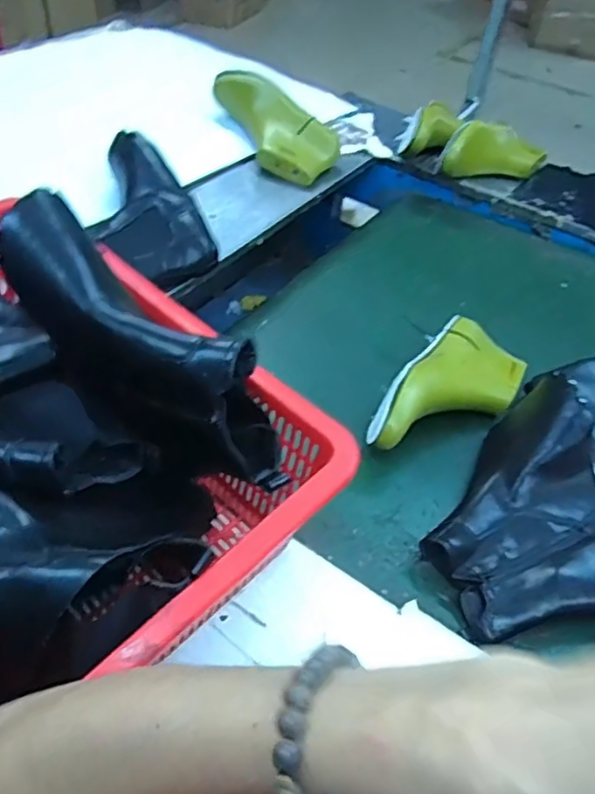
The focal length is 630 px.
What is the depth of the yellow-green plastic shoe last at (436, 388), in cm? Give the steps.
Endpoints: (482, 327), (367, 444)
Real size ≈ 18.5 cm
Apparent size = √((482 − 367)² + (444 − 327)²) = 164 px
Depth = focal length × real size ÷ apparent size = 630 × 18.5 ÷ 164 = 71.1 cm
